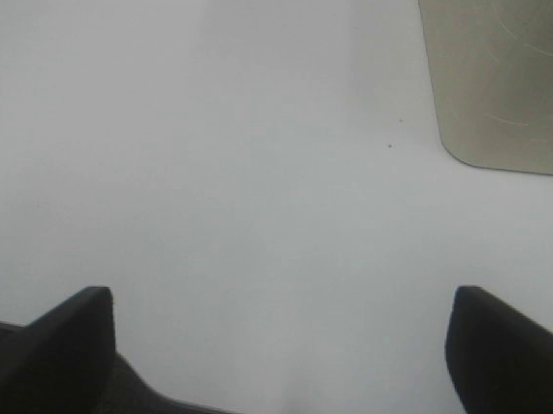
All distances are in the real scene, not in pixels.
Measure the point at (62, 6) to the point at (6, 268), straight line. 0.292 metres
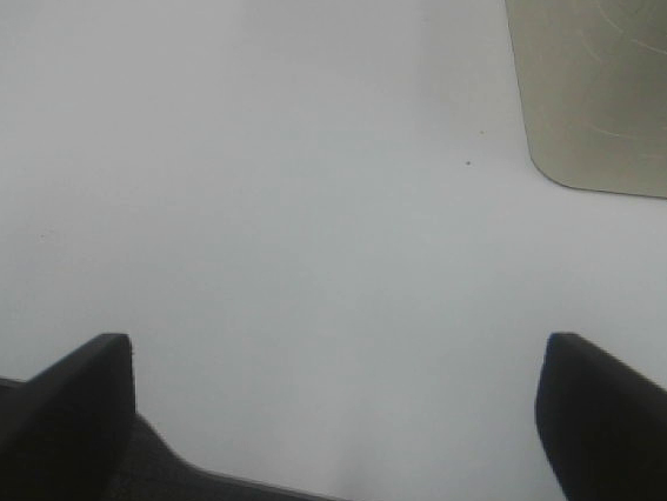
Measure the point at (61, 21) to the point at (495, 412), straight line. 0.437 metres
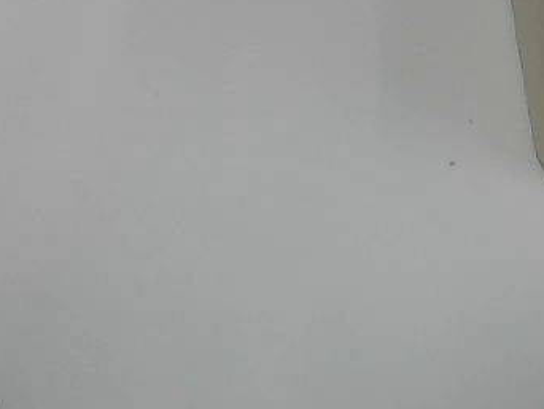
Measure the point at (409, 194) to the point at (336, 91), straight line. 0.080 metres
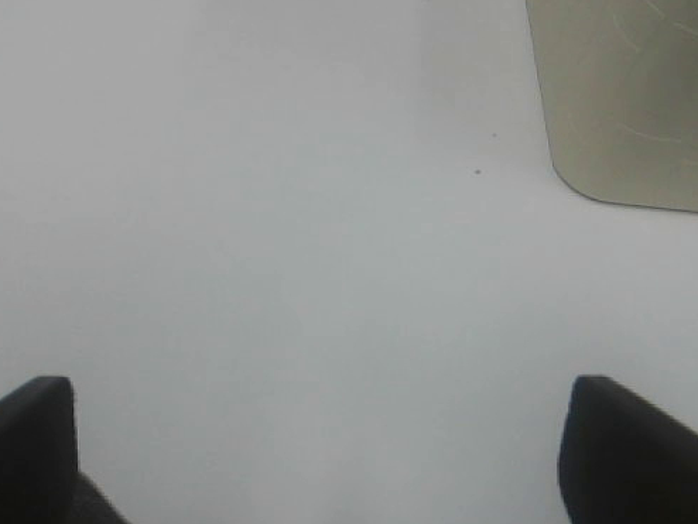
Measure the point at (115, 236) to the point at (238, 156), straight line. 0.088 metres
